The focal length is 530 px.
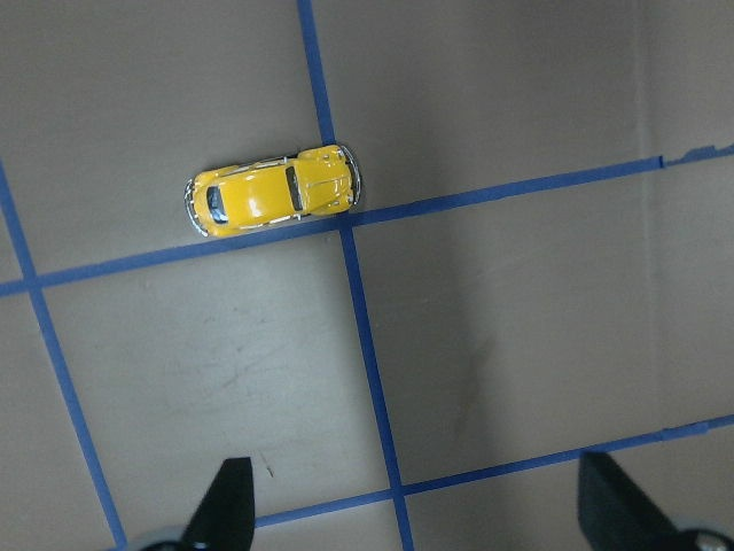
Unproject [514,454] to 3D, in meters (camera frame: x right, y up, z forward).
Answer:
(0.112, -0.141, 0.417)

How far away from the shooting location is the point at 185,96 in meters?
0.34

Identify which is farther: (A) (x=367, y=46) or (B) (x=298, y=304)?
(B) (x=298, y=304)

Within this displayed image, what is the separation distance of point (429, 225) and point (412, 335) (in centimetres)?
8.2

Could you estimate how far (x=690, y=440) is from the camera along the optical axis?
0.43 m

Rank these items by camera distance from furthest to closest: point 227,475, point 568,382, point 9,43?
point 568,382 → point 9,43 → point 227,475

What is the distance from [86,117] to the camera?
33.7 cm

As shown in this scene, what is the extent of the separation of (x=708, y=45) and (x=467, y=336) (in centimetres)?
26.1

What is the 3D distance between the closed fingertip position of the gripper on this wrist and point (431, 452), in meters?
0.26

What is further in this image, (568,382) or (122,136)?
(568,382)

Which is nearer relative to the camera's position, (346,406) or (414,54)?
(414,54)

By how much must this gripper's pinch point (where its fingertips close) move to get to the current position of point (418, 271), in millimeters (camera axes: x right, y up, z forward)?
(21, 61, 217)

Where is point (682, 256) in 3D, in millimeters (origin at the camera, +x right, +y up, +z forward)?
(232, 13, 394)

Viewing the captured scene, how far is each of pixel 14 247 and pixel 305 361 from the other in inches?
8.19

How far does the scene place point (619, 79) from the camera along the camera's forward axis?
14.24 inches

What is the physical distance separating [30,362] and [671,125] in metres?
0.48

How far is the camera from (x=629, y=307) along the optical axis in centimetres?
39.9

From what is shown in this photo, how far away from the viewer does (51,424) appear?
1.242 feet

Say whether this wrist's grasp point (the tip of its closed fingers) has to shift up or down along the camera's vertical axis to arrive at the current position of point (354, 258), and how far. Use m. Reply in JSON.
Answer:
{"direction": "up", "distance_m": 0.069}

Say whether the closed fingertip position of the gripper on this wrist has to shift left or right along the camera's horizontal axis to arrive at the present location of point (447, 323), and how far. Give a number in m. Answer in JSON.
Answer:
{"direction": "right", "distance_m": 0.044}

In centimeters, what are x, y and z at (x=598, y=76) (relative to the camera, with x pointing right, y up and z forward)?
(15.4, 13.5, 36.0)

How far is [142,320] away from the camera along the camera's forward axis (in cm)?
36.8

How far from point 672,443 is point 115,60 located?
497 mm

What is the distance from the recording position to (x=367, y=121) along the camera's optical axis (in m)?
0.35

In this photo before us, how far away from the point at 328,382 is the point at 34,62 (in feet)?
0.93

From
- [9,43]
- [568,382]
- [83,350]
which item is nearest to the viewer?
[9,43]

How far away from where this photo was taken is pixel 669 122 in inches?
14.61
